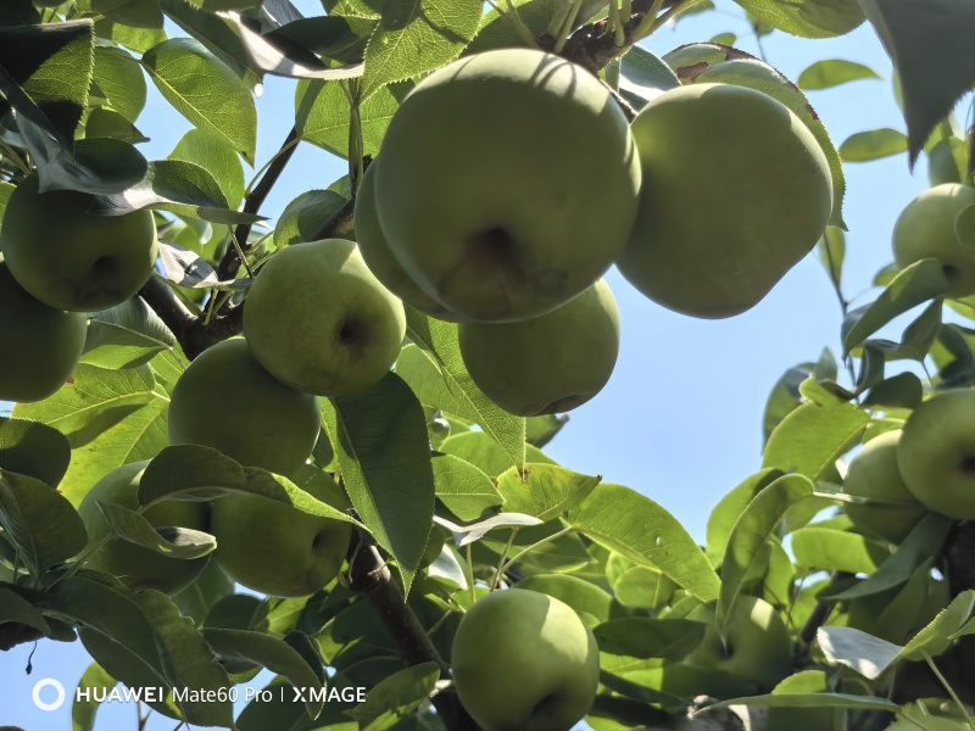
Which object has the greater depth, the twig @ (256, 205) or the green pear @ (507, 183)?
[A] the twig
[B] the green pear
[A] the twig
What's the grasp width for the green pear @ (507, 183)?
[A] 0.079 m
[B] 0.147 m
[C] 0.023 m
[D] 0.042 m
[A] 0.079 m
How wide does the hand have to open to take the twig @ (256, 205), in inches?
0.3 in.
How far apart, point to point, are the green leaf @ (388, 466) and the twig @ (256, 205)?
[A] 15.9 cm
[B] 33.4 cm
[A] 15.9 cm
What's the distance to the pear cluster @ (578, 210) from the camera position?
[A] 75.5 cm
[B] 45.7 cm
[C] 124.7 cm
[B] 45.7 cm
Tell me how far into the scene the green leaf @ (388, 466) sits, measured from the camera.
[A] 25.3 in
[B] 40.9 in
[A] 25.3 in
